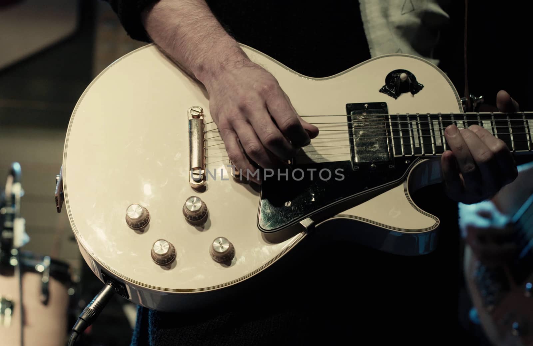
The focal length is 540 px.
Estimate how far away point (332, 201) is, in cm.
69.5
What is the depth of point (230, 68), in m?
0.724
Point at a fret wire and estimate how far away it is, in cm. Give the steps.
Pixel: (391, 136)
Endpoints: (389, 114), (393, 156)
Span in the image = sqrt((393 - 389)**2 + (156 - 114)**2) = 42 px
Real span ~ 5.6 cm
Depth = focal length * real span / span in the image = 540 * 5.6 / 42 = 72.0 cm
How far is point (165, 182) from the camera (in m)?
0.696
